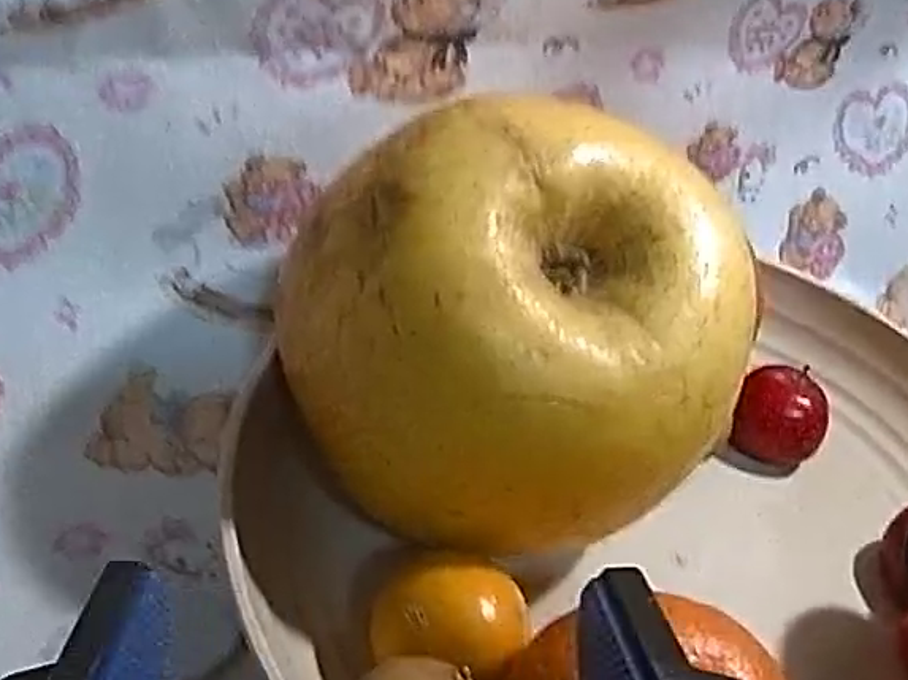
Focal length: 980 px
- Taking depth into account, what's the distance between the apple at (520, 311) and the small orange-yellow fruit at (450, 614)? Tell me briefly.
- approx 5.1 centimetres
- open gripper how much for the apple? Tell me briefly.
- roughly 8.6 centimetres
